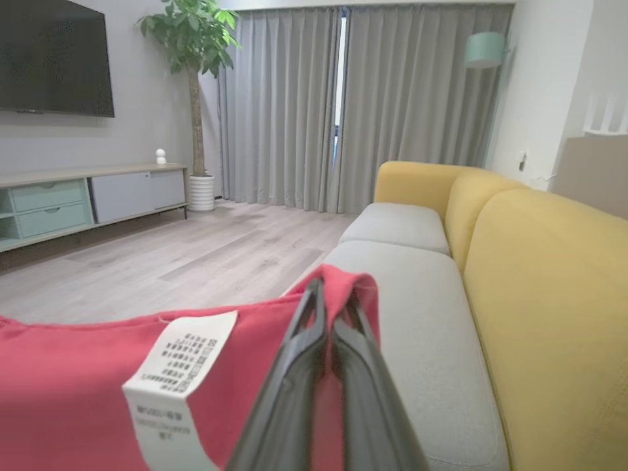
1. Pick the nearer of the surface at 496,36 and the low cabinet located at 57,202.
The low cabinet located at 57,202 is nearer.
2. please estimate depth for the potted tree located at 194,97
Close to 10.5 ft.
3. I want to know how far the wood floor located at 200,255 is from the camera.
Roughly 7.3 ft.
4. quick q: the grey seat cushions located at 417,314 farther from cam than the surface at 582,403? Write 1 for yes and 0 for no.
1
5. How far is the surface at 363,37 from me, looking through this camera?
10.7 ft, roughly.
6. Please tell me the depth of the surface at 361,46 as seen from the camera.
I'd estimate 10.8 ft.
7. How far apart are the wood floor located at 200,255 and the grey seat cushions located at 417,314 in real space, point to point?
Estimated: 5.6 ft.
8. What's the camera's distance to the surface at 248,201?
The depth is 13.2 ft.
